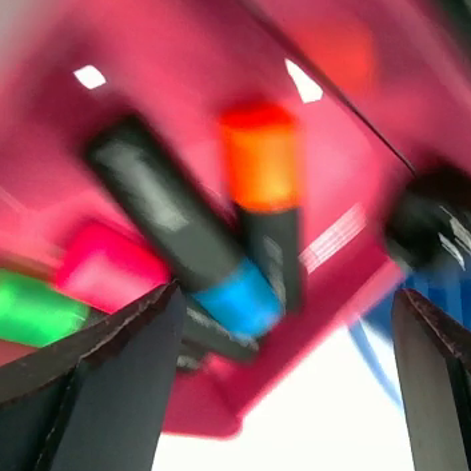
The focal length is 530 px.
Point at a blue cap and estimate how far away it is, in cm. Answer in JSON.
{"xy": [242, 302], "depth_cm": 21.2}
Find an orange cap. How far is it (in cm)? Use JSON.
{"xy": [259, 131], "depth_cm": 17.3}
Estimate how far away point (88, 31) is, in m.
0.15
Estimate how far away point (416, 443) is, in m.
0.12
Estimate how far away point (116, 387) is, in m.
0.10
